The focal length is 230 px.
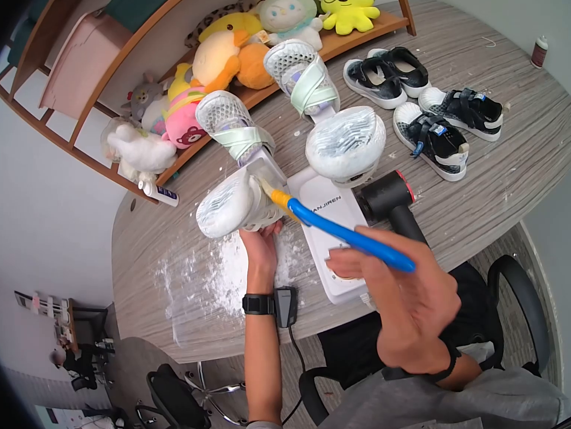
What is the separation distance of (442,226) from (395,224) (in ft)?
0.274

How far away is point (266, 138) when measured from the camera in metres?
0.363

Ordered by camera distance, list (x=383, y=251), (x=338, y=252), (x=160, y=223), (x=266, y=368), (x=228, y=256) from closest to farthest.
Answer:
(x=383, y=251) → (x=338, y=252) → (x=266, y=368) → (x=228, y=256) → (x=160, y=223)

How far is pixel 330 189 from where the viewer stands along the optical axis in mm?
332

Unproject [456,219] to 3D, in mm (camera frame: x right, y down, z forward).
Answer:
(269, 9, 288)

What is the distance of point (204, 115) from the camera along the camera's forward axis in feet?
1.009

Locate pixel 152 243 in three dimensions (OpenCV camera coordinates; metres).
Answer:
(-0.463, 0.098, 0.687)

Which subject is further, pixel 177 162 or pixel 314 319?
pixel 177 162

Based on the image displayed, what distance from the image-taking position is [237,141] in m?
0.334

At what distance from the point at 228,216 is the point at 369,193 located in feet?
0.692

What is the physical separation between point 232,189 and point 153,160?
0.488 metres

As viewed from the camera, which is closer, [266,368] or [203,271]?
[266,368]

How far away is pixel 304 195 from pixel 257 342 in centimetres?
26.1

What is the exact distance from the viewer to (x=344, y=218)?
31.7cm

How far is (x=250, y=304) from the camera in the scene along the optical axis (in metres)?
0.362

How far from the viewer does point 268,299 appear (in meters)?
0.371

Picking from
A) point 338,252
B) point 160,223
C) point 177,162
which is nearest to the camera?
point 338,252

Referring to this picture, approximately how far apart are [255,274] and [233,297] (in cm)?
13.3

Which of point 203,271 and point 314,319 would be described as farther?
point 203,271

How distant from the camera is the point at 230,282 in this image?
18.54 inches

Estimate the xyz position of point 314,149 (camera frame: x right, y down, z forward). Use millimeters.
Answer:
(22, -51, 175)

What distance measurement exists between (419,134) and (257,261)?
33.7 cm

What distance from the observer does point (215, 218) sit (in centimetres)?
19.3
